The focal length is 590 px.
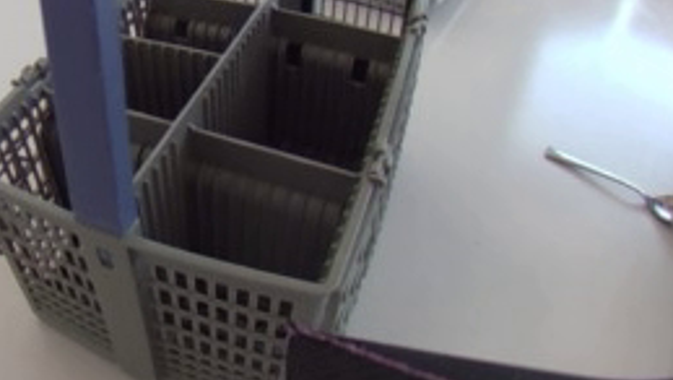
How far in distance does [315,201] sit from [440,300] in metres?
0.122

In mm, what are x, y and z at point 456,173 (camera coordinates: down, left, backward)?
(-11, -80, -384)

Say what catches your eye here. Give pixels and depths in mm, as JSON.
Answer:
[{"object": "spoon", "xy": [619, 186], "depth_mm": 402}]

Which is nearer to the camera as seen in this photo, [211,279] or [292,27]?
[211,279]

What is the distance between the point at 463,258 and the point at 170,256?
0.203m

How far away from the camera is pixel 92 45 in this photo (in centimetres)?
13.2

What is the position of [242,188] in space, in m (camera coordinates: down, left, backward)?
(-0.001, 0.037, -0.234)

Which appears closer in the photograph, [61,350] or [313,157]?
[61,350]

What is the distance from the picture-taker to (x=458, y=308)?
31.4 cm

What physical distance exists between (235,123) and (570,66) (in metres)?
0.356

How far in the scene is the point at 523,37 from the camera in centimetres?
51.7

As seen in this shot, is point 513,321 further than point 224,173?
Yes

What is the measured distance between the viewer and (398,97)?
9.35 inches

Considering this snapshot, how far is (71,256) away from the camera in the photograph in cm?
20.1

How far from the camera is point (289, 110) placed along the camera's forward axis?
317 millimetres

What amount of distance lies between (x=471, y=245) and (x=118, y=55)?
255 millimetres

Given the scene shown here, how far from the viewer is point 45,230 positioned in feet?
0.639

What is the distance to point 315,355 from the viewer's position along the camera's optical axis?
0.318 ft
